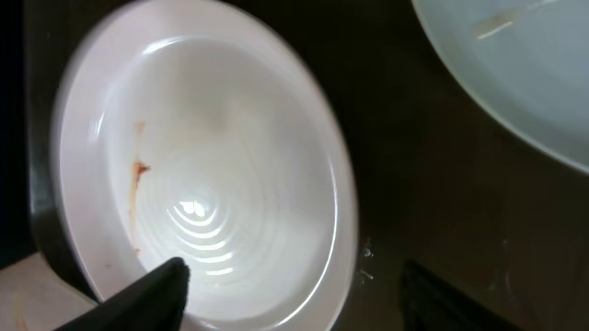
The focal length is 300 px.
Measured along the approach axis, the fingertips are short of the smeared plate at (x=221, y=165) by 2.8 inches.
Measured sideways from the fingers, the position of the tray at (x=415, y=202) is 2.0 inches to the right.
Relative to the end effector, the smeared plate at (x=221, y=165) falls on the left.
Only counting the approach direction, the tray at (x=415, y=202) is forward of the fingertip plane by 1.3 inches.
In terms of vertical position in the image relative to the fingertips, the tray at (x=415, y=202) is further up.
